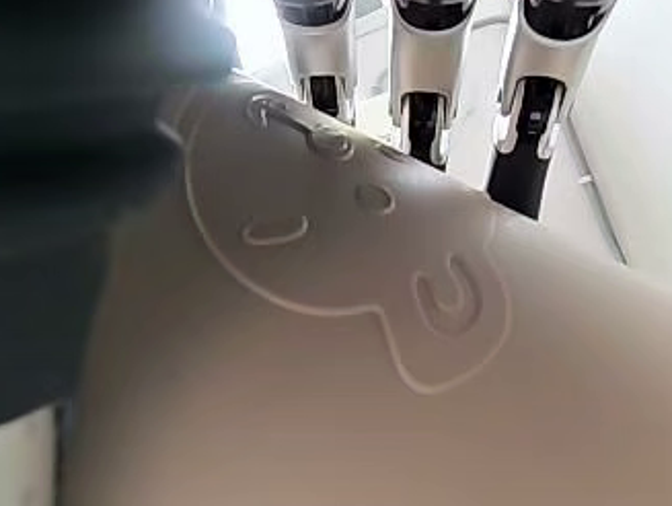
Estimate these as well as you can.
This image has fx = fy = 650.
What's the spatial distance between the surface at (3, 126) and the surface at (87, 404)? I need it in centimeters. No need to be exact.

approximately 4 cm

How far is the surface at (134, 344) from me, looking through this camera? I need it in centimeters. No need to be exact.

approximately 8 cm

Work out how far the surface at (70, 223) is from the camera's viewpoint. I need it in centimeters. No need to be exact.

approximately 6 cm

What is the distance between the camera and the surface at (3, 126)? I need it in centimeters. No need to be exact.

approximately 5 cm

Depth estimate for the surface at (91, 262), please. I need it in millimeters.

approximately 64 mm

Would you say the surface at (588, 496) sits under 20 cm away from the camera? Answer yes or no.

yes

